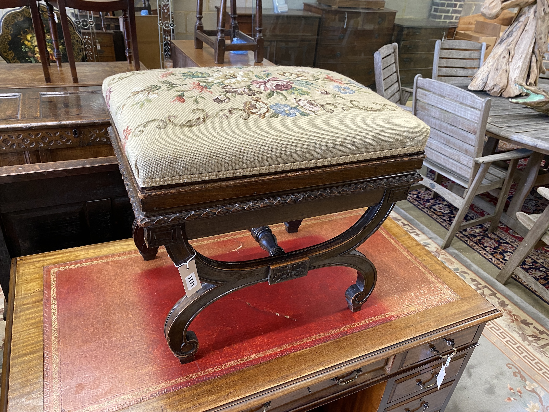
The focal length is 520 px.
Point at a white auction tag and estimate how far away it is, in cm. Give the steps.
Pixel: (190, 278)
Opposite edges: (189, 262), (190, 296)
Apparent size = sqrt((190 - 189)**2 + (296 - 262)**2) = 34 px
True size ~ 5.8 cm
Distance = focal length * true size / apparent size = 520 * 5.8 / 34 = 88.7 cm
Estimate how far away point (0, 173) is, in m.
1.174
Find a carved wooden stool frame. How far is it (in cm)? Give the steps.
Pixel: (267, 211)
Opposite edges: (144, 257), (421, 178)
Apparent size = sqrt((421 - 144)**2 + (257 - 178)**2) = 288 px
True size ~ 50.0 cm
Distance = focal length * true size / apparent size = 520 * 50.0 / 288 = 90.3 cm
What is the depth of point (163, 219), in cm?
75.8
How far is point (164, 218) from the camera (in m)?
0.759
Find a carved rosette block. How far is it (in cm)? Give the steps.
Pixel: (287, 271)
Opposite edges: (268, 277), (308, 265)
Apparent size = sqrt((308 - 268)**2 + (277 - 265)**2) = 42 px
True size ~ 7.6 cm
Distance = focal length * true size / apparent size = 520 * 7.6 / 42 = 94.1 cm
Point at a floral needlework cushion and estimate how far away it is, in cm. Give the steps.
Pixel: (250, 121)
Opposite edges: (113, 121), (428, 127)
Apparent size = sqrt((428 - 113)**2 + (127 - 121)**2) = 315 px
True size ~ 50.2 cm
Distance = focal length * true size / apparent size = 520 * 50.2 / 315 = 82.9 cm
